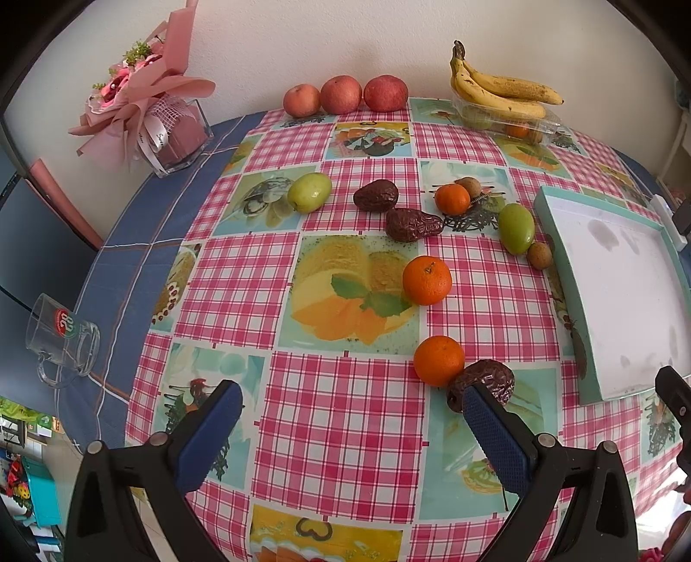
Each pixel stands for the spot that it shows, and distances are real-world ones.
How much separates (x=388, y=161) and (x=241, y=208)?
19.2 centimetres

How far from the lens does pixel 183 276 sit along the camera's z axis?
0.859 feet

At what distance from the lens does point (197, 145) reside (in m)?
0.39

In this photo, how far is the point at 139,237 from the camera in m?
0.32

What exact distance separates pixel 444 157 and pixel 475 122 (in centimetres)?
11.2

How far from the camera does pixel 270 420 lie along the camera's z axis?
0.602 feet

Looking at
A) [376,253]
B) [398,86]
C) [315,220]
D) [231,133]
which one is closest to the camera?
[376,253]

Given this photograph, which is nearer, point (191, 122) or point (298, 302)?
point (298, 302)

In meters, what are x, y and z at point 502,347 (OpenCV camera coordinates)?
(0.121, 0.034, 0.184)

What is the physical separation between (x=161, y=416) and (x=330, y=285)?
210 millimetres

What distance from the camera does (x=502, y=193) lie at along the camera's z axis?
255mm

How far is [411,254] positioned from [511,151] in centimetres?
25.4

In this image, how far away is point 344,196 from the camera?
277 millimetres

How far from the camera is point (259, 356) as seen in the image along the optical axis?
20.9cm

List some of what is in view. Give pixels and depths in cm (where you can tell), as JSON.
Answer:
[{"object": "clear plastic box", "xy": [536, 130]}, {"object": "checked tablecloth", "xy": [346, 411], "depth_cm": 18.1}, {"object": "wrinkled dark fruit", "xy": [490, 381]}, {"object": "orange", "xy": [439, 360], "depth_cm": 16.2}]

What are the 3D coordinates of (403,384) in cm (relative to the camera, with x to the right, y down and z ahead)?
(3.8, 5.8, 18.4)

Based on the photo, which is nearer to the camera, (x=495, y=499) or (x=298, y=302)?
(x=495, y=499)

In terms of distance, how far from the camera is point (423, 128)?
1.063 ft
